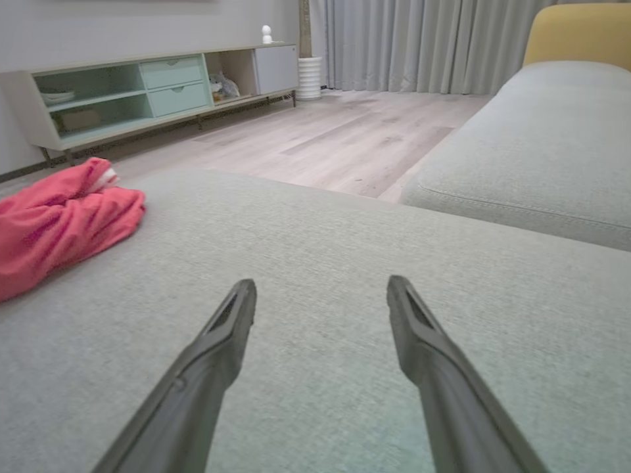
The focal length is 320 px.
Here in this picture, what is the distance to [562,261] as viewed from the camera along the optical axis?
9.65 inches

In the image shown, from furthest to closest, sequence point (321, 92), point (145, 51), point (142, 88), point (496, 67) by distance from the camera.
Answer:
point (321, 92) > point (496, 67) > point (145, 51) > point (142, 88)

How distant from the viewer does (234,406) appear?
152 mm

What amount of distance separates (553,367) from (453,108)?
2836 mm

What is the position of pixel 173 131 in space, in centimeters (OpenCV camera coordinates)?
(-104.2, -76.5, 244.0)

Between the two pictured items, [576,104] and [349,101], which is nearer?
[576,104]

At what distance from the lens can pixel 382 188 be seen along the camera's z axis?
1.35m

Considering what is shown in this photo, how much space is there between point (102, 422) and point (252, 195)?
0.29 metres

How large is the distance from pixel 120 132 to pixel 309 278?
200.4 cm

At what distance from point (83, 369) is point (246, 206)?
22.1 cm

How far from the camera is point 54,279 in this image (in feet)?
0.85

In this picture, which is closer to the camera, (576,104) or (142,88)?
(576,104)

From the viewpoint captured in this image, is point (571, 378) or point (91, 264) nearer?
point (571, 378)

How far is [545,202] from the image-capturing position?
1.394 feet

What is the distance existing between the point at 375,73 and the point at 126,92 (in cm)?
254.2

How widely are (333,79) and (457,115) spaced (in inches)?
72.71

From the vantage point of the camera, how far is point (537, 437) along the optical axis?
0.13 meters

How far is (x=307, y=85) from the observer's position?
320.1 centimetres

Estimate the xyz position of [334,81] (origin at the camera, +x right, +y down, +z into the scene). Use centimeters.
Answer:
(21.3, -175.1, 382.2)

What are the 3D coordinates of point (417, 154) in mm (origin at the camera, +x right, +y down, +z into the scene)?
(519, -415, 1691)

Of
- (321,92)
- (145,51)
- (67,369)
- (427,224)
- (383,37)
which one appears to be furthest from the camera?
(321,92)

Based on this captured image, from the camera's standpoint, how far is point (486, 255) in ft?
0.83

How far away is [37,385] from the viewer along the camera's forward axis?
6.88 inches
